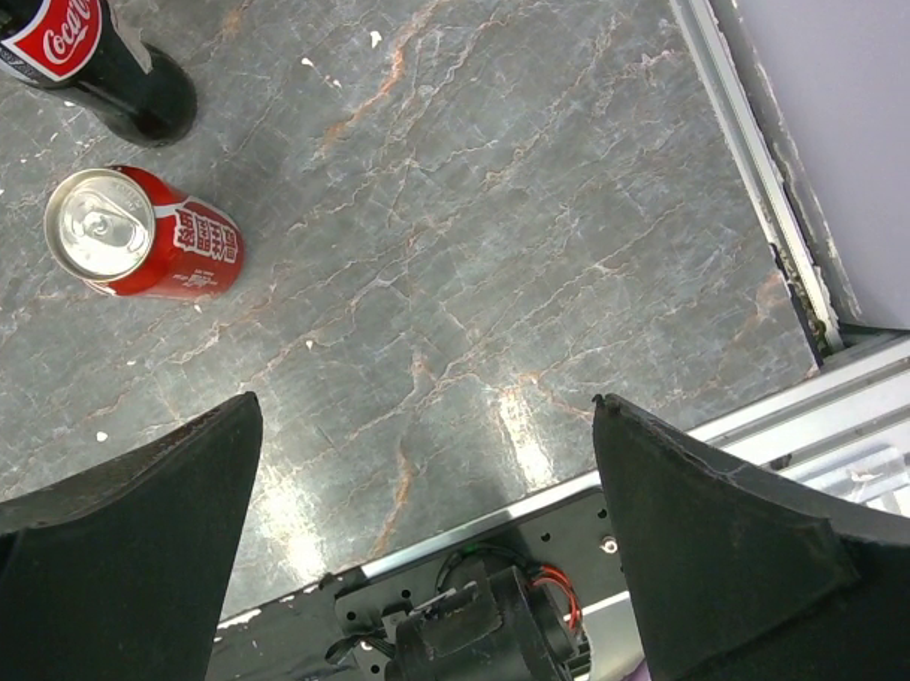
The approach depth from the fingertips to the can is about 134mm.
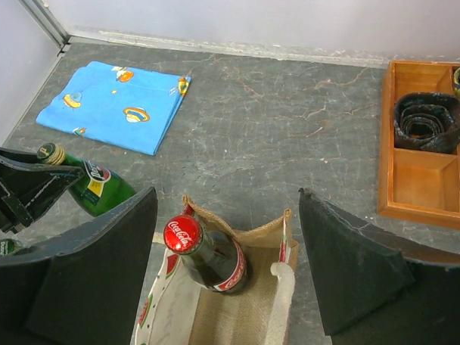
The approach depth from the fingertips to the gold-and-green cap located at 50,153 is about 136mm.
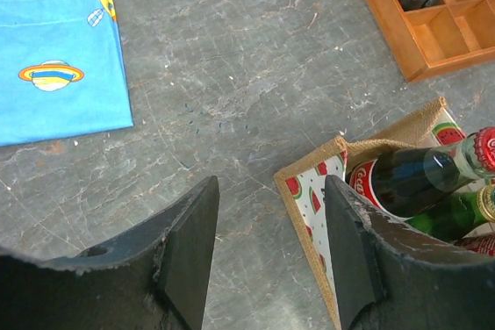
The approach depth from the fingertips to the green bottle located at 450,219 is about 47mm.
